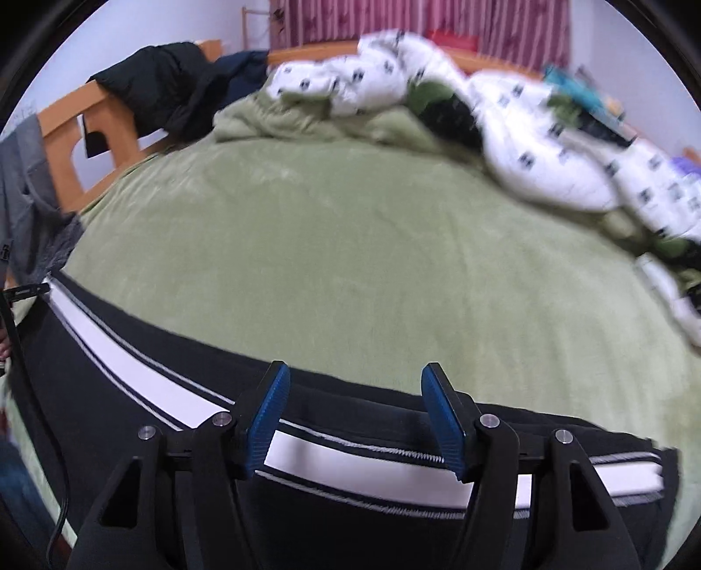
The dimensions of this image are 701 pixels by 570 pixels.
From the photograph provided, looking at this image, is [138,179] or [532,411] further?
[138,179]

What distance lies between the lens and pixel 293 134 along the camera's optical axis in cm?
55.6

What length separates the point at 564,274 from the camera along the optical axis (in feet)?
0.95

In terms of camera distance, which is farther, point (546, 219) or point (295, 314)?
point (546, 219)

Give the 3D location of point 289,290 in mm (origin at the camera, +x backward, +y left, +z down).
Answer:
(-268, 67, -9)

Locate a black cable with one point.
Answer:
[26, 373]

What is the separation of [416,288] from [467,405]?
0.19m

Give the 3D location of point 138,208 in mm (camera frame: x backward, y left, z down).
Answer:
(-420, 471, -194)

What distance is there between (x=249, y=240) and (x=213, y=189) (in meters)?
0.21

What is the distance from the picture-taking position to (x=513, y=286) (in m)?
0.27

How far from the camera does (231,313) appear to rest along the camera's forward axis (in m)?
0.25

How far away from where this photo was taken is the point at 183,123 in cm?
59.0

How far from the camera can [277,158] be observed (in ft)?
1.61

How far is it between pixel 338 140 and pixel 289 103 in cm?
16.0

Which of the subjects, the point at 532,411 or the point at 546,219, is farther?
the point at 546,219

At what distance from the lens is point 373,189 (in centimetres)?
39.5

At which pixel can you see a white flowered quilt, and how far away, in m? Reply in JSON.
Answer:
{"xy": [526, 145], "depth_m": 0.355}

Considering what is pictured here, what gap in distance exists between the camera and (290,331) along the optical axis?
0.779 feet

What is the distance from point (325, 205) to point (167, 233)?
0.851 feet
